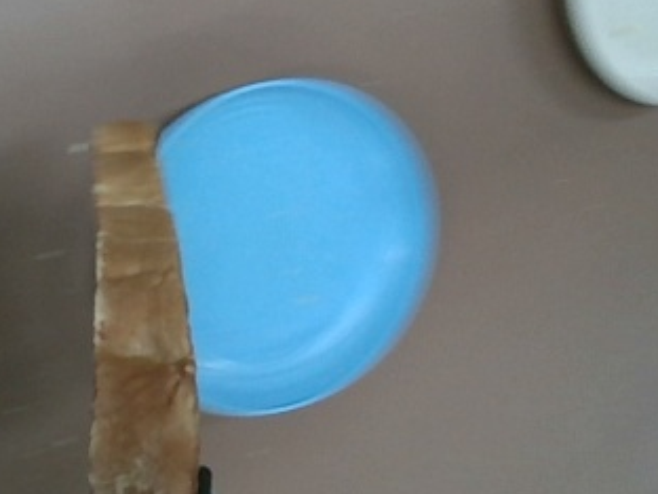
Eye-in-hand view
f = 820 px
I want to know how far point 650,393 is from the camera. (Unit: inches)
27.1 inches
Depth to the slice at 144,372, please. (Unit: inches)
5.1 inches
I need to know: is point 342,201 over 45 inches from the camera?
no
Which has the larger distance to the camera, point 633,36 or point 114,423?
point 633,36
